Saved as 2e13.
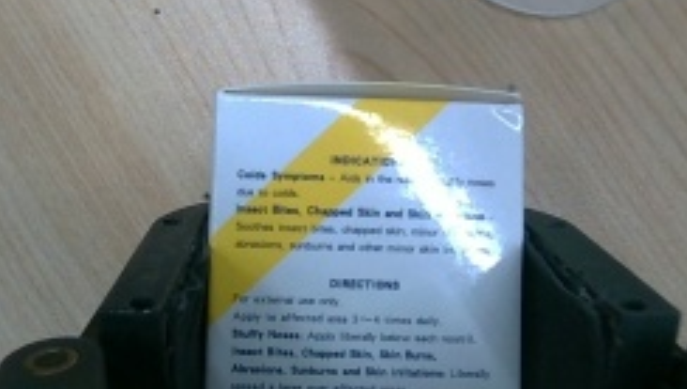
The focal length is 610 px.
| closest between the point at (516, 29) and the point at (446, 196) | the point at (446, 196) |
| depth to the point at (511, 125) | 9.0cm |
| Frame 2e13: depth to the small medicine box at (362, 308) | 8.5cm |
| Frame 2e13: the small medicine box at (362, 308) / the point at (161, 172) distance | 6.3cm |
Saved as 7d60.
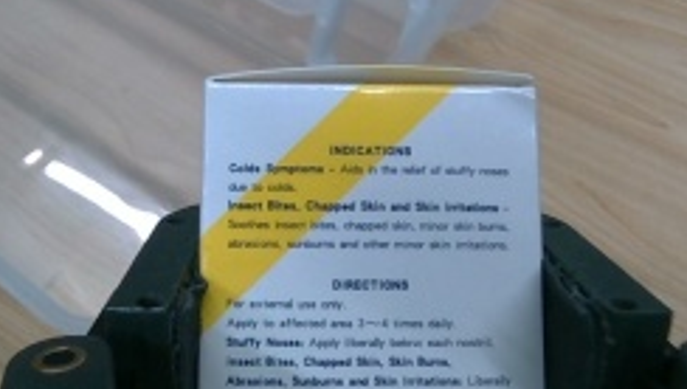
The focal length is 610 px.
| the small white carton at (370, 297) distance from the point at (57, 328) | 21.5cm |
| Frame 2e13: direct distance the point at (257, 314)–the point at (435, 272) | 2.6cm |
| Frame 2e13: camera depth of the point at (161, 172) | 12.8cm |
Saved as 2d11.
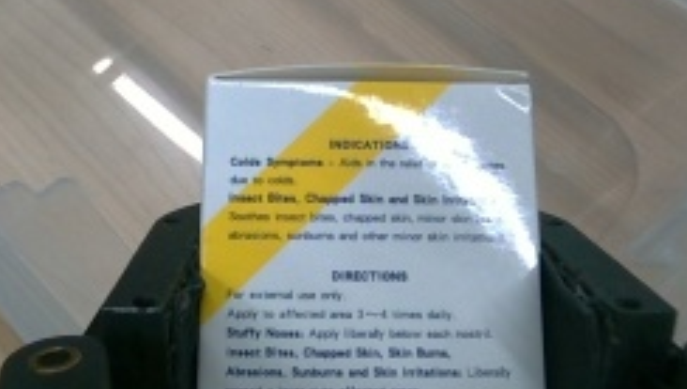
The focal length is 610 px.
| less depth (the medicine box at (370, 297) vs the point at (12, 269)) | the medicine box at (370, 297) |
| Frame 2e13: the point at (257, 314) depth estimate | 8.4cm |
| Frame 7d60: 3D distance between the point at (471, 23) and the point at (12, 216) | 26.0cm |
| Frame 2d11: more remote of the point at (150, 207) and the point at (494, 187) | the point at (150, 207) |
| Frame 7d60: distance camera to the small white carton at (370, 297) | 8.2cm |
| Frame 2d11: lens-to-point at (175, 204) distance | 21.1cm |
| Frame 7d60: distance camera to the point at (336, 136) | 8.6cm |
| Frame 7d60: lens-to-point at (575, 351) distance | 7.6cm |
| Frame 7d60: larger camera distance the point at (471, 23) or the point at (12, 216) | the point at (471, 23) |
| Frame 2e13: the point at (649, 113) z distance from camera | 14.2cm |
